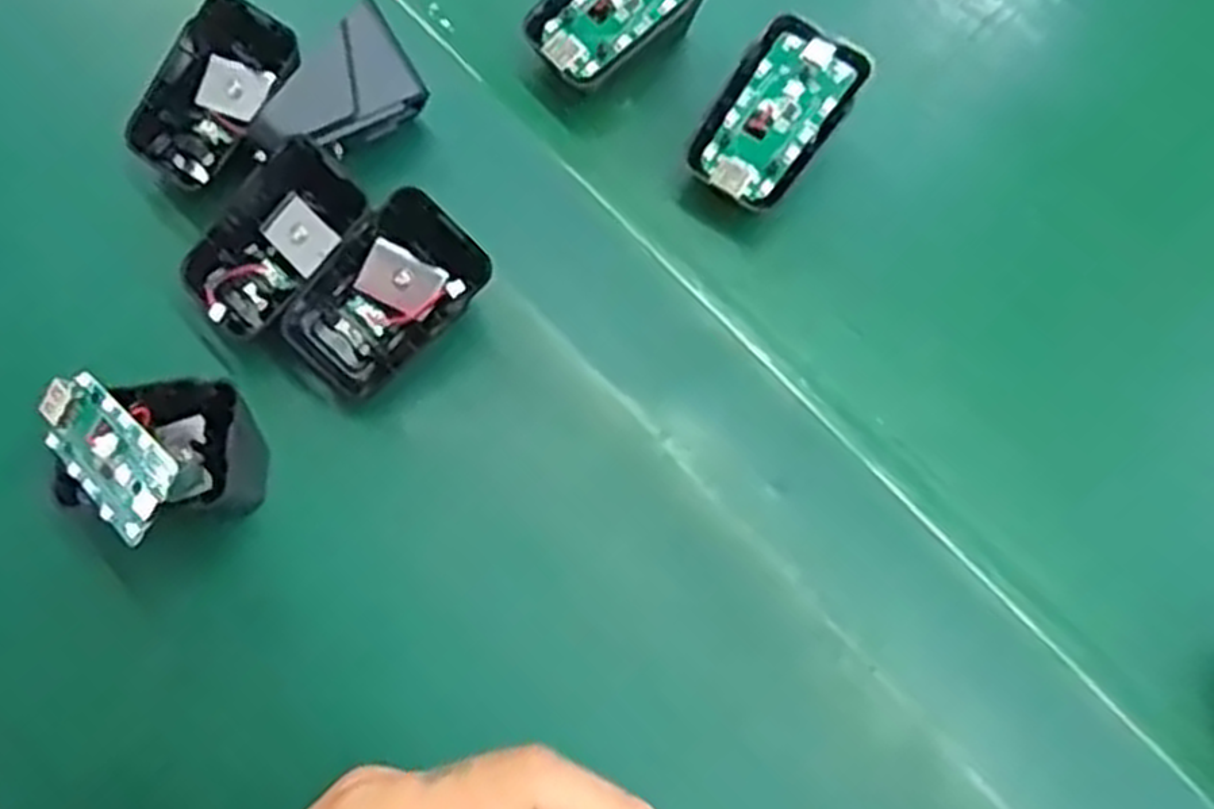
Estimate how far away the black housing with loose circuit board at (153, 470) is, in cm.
35.9
